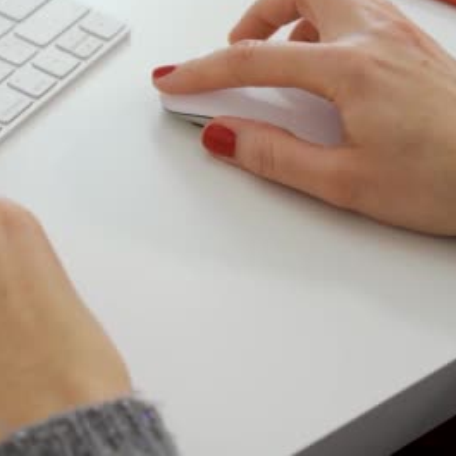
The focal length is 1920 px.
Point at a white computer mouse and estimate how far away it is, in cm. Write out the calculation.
Pixel: (264, 109)
Edge pixels: (162, 97), (341, 123)
Span in pixels = √((341 - 162)² + (123 - 97)²) = 181 px
Real span ≈ 8.3 cm
Distance from the camera = focal length × real span / span in pixels = 1920 × 8.3 / 181 = 88.0 cm
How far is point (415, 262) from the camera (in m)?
0.83
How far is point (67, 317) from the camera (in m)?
0.76
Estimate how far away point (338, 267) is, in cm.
82.4
